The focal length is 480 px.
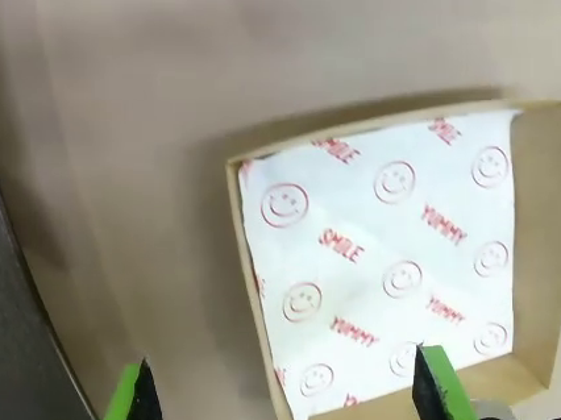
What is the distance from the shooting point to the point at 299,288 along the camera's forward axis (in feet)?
0.647

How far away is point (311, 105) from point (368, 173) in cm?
3.5

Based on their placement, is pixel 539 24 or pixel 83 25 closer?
pixel 83 25

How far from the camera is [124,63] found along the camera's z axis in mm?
160

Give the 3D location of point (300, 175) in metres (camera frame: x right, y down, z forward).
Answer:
(0.008, -0.013, 0.178)

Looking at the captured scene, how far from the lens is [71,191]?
17.1cm

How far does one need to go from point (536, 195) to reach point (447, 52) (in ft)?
0.241

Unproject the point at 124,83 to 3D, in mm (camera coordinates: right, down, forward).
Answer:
(-56, -46, 162)

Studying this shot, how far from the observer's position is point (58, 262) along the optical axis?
17.8cm

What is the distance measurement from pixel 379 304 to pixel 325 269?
3.2 centimetres

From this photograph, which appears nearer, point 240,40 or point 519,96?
point 240,40

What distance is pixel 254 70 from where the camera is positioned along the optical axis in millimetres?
169

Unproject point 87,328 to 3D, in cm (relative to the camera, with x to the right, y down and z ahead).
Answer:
(-8.3, 5.0, 18.9)

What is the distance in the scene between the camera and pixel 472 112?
169 mm

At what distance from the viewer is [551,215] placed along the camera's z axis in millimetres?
183

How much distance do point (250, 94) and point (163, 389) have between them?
13.5cm

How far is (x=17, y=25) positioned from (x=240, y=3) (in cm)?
8.3

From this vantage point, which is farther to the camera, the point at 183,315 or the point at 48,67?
the point at 183,315

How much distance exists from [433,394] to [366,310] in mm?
90

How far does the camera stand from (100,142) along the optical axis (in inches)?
6.59

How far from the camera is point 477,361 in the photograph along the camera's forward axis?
0.228 meters
